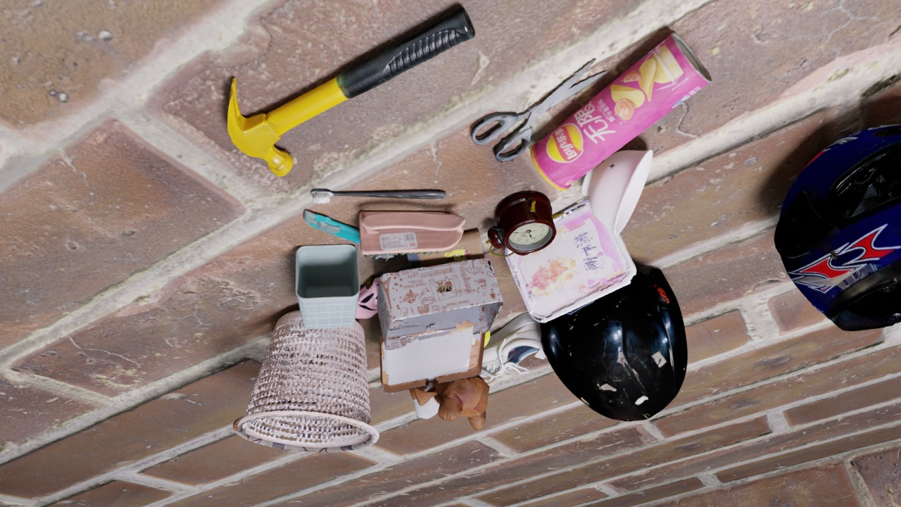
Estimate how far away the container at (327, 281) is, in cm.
96.8
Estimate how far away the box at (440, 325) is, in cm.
103.5
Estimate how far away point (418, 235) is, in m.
0.864
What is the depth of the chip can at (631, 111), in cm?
75.8
